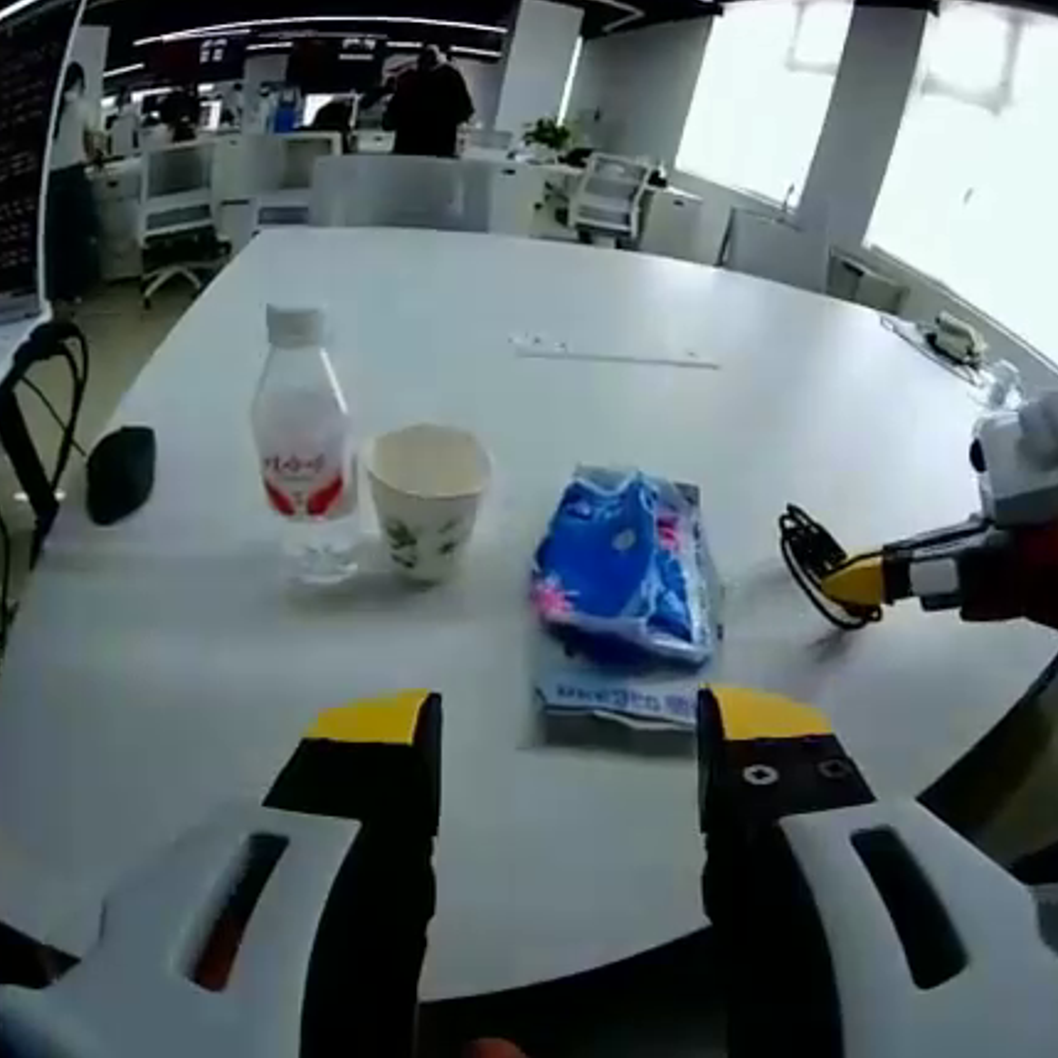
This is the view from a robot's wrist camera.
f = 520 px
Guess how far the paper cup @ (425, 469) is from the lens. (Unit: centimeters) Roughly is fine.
30
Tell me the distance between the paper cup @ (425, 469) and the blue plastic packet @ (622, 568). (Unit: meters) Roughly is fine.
0.13
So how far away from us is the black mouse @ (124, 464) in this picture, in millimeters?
283
